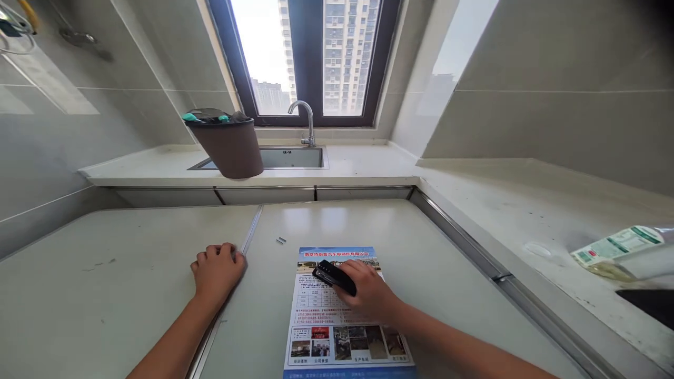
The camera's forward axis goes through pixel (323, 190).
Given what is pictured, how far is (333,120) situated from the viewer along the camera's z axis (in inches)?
42.31

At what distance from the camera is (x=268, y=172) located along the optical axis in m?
0.67

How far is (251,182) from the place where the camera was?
0.65m

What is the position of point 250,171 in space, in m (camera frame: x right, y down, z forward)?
(-0.280, -0.096, 0.627)

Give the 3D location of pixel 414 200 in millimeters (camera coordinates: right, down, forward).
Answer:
(399, 63, 714)

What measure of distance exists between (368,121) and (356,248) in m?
1.02

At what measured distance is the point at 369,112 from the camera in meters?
1.01

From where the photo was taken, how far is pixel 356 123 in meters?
1.06

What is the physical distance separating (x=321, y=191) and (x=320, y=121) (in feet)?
2.23

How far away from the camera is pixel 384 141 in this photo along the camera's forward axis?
1060mm

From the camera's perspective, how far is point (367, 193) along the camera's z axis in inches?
28.51

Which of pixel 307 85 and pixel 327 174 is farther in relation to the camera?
pixel 307 85

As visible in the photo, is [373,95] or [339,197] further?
[373,95]

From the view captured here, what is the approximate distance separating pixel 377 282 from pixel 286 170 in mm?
567

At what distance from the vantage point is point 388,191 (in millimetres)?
730

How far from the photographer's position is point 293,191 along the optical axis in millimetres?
708

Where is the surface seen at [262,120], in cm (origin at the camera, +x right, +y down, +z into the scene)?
(-38.9, -58.5, 103.3)

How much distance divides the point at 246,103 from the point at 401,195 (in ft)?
3.69

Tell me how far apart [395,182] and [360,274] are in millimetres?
486

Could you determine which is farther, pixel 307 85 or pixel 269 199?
pixel 307 85

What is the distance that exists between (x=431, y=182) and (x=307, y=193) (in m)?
0.49
